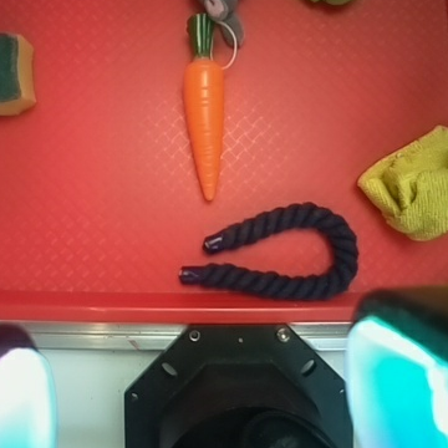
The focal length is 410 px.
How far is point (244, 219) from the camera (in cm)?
29.3
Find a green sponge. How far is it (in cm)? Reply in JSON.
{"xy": [1, 76], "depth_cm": 27.3}
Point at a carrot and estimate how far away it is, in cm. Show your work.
Location: (205, 126)
Edge pixels: (203, 14), (203, 194)
Apparent size = 194 - 14 = 180 px
Actual size ~ 12.5 cm
Depth = focal length * actual size / apparent size = 410 * 12.5 / 180 = 28.5 cm
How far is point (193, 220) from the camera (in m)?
0.29
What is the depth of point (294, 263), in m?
0.29
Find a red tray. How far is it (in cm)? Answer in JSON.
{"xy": [76, 263], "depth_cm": 29.0}
